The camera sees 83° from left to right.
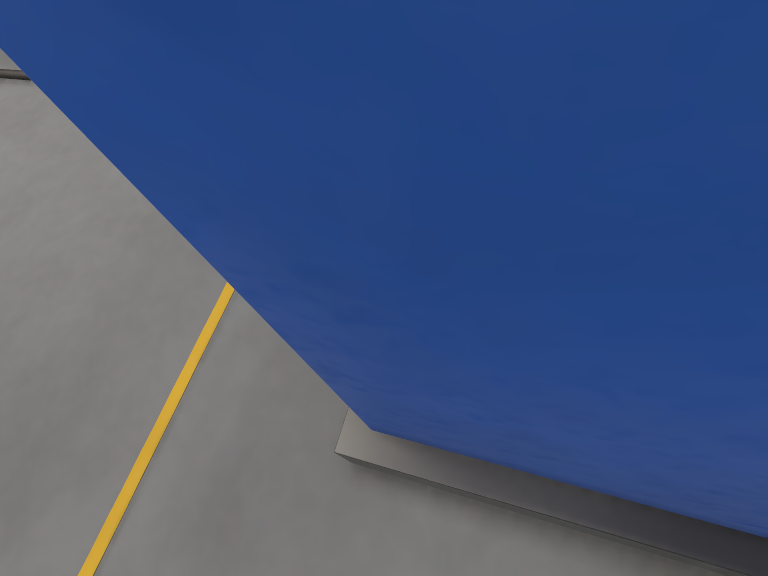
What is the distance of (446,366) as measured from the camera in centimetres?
32.7

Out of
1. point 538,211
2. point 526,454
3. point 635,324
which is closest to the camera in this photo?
point 538,211

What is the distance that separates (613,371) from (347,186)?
18.9cm

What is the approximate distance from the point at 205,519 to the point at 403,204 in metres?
0.870

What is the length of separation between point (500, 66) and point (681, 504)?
24.74 inches

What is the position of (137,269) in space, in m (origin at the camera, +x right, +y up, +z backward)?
(-0.657, 0.049, -1.160)

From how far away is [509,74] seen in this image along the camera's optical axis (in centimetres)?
11.1

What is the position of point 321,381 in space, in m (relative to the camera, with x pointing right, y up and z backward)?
(-0.131, -0.196, -0.912)

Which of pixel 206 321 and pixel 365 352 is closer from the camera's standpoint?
pixel 365 352

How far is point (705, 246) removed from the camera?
14.4cm

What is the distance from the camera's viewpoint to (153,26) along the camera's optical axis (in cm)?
12.9

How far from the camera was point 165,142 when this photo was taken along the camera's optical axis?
0.179 m

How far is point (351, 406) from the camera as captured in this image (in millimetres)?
586

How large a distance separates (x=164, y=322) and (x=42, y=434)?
34.3 cm

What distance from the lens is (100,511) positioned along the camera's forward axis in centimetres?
86.1

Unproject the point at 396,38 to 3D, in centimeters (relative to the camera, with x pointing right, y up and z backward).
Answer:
(0.3, 6.4, -11.1)

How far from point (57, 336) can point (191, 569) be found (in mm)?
688

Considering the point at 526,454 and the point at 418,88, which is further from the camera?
the point at 526,454

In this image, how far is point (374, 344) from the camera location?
330mm

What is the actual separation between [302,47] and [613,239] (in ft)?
0.392

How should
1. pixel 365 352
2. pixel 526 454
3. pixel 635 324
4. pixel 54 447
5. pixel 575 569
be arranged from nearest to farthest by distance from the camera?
pixel 635 324, pixel 365 352, pixel 526 454, pixel 575 569, pixel 54 447

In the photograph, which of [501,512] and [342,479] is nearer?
[501,512]

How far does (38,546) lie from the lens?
0.849 meters
